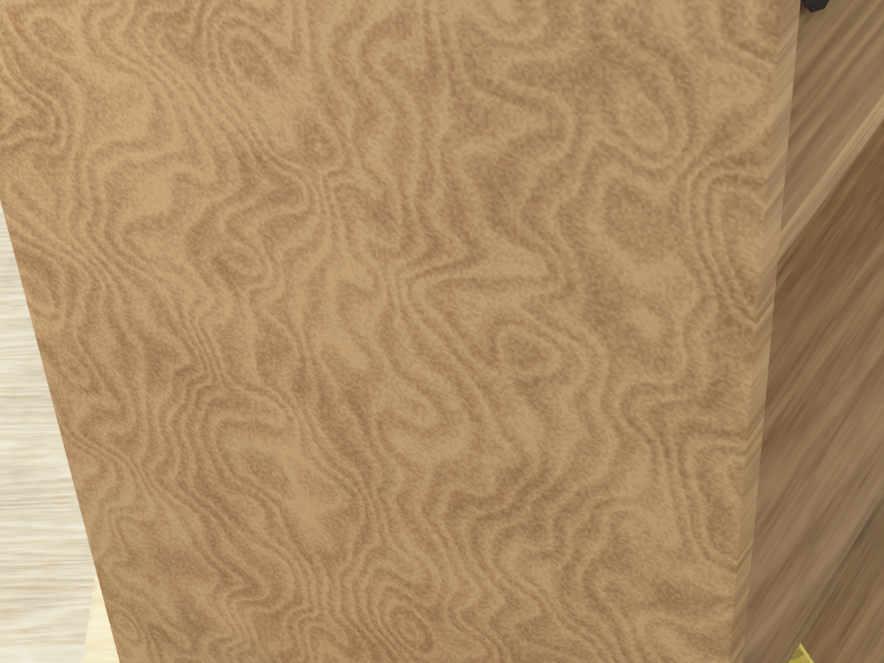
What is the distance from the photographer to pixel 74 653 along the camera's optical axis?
197.9 cm

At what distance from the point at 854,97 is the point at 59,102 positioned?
7.81 inches

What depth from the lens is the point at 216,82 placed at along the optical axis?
49.6 centimetres

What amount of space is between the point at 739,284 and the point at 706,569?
9.6 centimetres

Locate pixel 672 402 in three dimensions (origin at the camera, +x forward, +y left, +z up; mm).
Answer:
(479, -52, -16)

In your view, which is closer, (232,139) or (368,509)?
(232,139)

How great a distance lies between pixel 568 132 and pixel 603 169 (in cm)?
1.1

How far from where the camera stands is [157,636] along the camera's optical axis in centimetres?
70.2

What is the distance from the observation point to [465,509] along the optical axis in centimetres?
55.3

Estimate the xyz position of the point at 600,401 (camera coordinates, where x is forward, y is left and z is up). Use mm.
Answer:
(493, -37, -16)

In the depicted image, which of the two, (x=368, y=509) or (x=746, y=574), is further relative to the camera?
(x=368, y=509)

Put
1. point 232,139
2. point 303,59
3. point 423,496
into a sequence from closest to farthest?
point 303,59, point 232,139, point 423,496

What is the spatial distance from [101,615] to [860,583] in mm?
297

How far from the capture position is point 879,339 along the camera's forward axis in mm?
667

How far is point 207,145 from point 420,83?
7.7cm

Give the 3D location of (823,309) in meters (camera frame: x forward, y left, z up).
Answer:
(0.678, -0.121, 0.007)

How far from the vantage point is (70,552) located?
2.065 m

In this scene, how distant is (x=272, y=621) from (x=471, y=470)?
0.447 feet

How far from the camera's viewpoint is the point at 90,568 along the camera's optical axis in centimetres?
205.0

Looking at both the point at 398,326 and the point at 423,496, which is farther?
the point at 423,496

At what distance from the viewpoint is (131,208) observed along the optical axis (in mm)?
549

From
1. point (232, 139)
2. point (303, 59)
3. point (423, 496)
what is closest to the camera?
point (303, 59)

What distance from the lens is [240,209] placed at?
52.3cm
